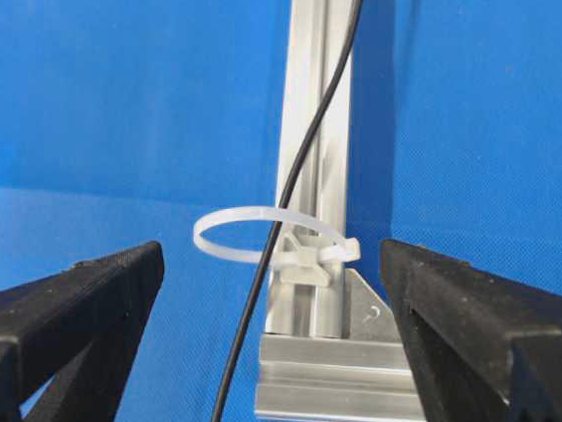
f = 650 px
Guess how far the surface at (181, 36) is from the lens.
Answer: 13.2 in
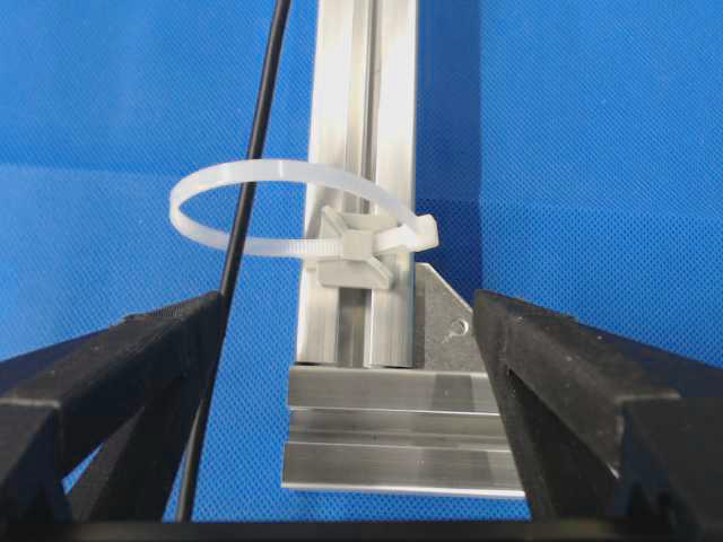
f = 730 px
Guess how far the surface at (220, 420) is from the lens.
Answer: 8.0 in
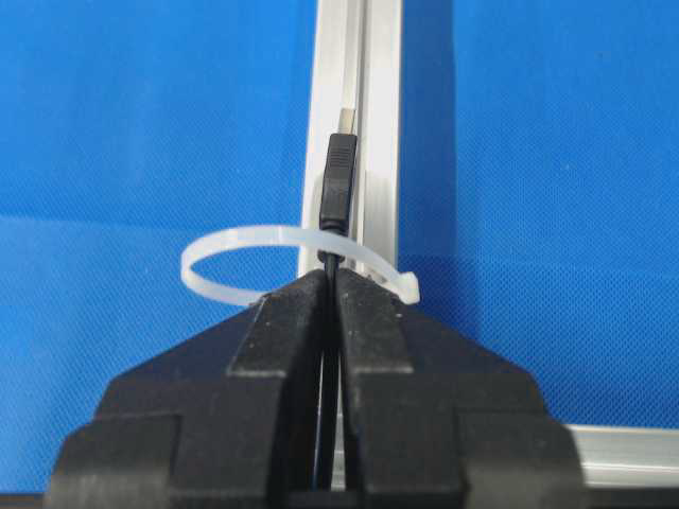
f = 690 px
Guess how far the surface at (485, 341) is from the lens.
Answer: 8.7 in
